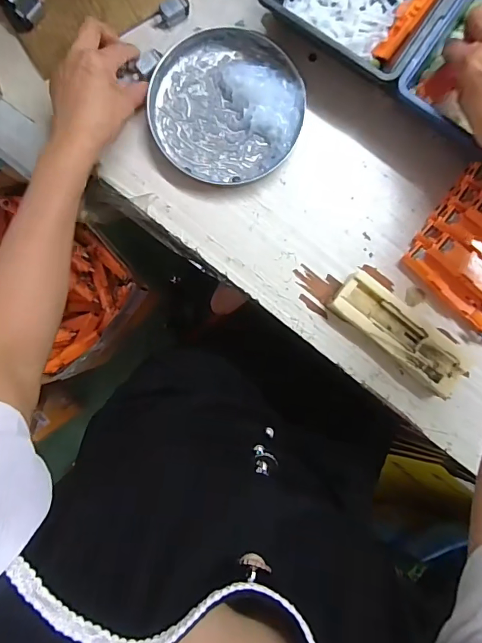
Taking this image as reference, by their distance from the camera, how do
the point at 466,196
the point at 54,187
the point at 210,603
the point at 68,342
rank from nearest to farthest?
1. the point at 210,603
2. the point at 54,187
3. the point at 466,196
4. the point at 68,342

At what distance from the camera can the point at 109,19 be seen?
40.6cm

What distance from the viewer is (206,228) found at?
41.8 cm

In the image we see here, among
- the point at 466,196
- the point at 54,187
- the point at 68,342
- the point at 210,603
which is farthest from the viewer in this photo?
the point at 68,342

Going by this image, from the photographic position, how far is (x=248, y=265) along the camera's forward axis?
0.42 meters

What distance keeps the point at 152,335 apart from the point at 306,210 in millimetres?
673

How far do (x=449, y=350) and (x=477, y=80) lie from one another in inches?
8.85

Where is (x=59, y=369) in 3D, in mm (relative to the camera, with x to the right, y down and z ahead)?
(-317, 83, 732)

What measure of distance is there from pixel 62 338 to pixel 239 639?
0.63 meters

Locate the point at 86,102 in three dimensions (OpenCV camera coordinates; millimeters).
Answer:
(-129, -183, 350)

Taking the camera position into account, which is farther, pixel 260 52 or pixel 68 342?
pixel 68 342

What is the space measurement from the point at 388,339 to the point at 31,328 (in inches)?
12.62

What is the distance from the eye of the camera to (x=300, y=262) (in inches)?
16.67

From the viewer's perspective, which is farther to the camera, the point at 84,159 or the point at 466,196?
the point at 466,196

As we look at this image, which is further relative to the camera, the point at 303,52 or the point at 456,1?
the point at 303,52

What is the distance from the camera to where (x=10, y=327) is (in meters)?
0.34

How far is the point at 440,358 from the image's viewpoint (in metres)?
0.41

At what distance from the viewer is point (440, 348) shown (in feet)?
1.34

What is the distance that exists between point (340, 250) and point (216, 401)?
0.21 meters

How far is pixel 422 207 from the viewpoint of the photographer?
42.7 centimetres

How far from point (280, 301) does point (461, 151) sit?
0.22 m

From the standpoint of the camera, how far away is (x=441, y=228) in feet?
1.31

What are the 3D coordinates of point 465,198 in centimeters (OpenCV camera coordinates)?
(20.2, -11.1, 39.5)
